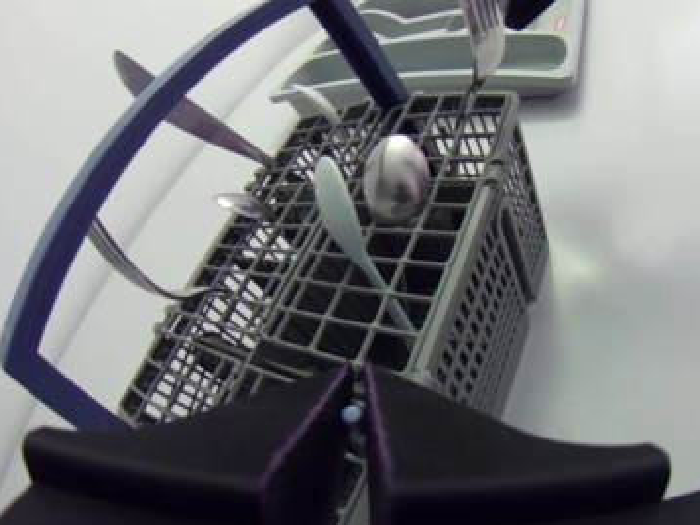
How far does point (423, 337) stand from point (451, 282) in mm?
23

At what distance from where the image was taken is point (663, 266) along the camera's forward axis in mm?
226

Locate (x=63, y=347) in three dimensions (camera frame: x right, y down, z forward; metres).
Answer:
(-0.415, 0.122, 0.542)

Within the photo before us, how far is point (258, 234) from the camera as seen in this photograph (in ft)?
0.74

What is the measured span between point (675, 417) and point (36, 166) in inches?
27.92

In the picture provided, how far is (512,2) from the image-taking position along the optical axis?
0.663ft

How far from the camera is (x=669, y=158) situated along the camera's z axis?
266 mm

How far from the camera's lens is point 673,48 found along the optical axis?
33.0 centimetres

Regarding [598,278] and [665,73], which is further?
[665,73]

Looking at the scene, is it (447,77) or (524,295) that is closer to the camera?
(524,295)

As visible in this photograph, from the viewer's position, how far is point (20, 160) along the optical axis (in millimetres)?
471

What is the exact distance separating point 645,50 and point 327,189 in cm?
40.9

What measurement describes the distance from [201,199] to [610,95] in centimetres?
49.6

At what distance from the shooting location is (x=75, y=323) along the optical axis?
558 millimetres

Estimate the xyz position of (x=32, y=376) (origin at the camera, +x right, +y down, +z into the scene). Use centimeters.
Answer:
(-9.0, 3.2, 9.9)

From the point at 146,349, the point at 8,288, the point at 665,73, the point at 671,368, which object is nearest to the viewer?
the point at 671,368

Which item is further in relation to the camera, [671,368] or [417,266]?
[671,368]

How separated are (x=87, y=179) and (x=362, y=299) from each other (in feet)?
0.35

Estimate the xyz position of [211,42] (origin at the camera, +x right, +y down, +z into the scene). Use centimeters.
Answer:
(-5.0, -7.7, 13.8)

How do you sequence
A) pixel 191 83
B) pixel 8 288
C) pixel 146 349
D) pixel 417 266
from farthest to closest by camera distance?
pixel 8 288, pixel 146 349, pixel 417 266, pixel 191 83

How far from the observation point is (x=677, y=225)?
23.5 centimetres

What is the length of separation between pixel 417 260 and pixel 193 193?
50.5 cm

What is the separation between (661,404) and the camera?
18.4 cm
